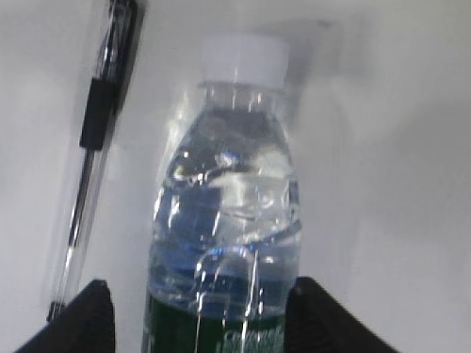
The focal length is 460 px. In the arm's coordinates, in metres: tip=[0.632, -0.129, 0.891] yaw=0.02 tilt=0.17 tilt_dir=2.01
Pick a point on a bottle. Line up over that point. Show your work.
Bottle: at (225, 245)
Spot straight below the gripper: (202, 238)
Gap right in the image ≈ 0.007 m
Gap up in the image ≈ -0.002 m
Image right, in the arm's axes = (cos(yaw), sin(yaw)) = (cos(0.02), sin(0.02)) = (1.000, 0.020)
Image up, in the arm's axes = (-sin(yaw), cos(yaw)) = (-0.020, 1.000)
Move = gap right × image right + gap up × image up = 0.007 × (1.000, 0.020) + (-0.002) × (-0.020, 1.000) = (0.007, -0.002) m
Target = tip + move = (0.632, -0.129) + (0.007, -0.002) = (0.639, -0.131) m
Distance to move = √(0.007² + (-0.002)²) = 0.007 m
Lined up to begin with (within 0.02 m)? 0.007 < 0.02, so yes
